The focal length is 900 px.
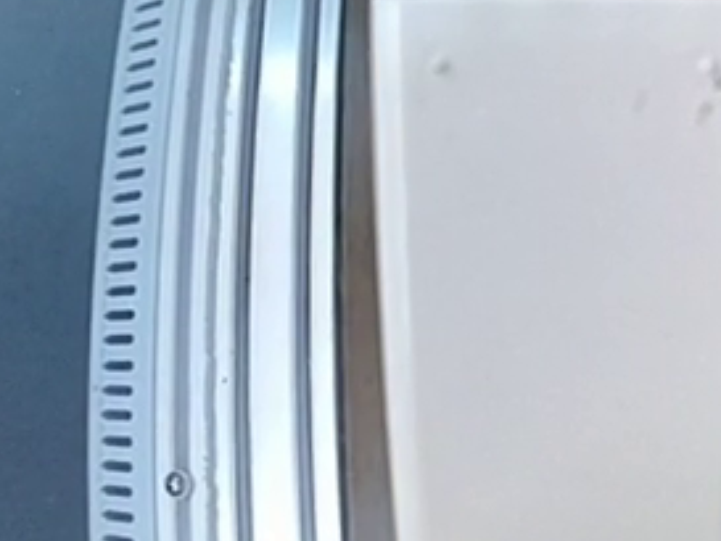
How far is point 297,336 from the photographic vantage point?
1.181 feet

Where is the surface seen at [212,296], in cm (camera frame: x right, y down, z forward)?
(-6.3, 1.2, 38.0)

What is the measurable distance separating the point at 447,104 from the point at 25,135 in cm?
44.1

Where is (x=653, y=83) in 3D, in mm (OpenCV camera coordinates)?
(20, -12, 57)

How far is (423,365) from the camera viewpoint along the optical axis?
67 mm

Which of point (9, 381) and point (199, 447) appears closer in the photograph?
point (199, 447)

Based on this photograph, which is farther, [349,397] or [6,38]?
[6,38]

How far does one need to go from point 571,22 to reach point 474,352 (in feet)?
0.081

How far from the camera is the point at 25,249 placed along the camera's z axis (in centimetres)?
43.9

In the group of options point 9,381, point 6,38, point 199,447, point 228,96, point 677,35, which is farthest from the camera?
point 6,38

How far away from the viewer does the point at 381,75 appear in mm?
61

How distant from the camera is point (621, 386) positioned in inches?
2.51

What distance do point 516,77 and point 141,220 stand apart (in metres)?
0.364

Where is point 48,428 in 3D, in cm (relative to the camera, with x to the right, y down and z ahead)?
(-14.9, 7.7, 40.9)

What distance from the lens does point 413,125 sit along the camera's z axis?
6.1 centimetres

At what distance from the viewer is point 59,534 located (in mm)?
397

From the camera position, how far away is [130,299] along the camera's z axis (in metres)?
0.400

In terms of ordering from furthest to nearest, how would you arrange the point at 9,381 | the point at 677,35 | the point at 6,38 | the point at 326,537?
the point at 6,38 → the point at 9,381 → the point at 326,537 → the point at 677,35

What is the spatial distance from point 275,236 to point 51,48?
0.190 m

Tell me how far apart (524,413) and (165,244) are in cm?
34.6

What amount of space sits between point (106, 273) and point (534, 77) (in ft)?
1.229

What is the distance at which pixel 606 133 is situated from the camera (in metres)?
0.059
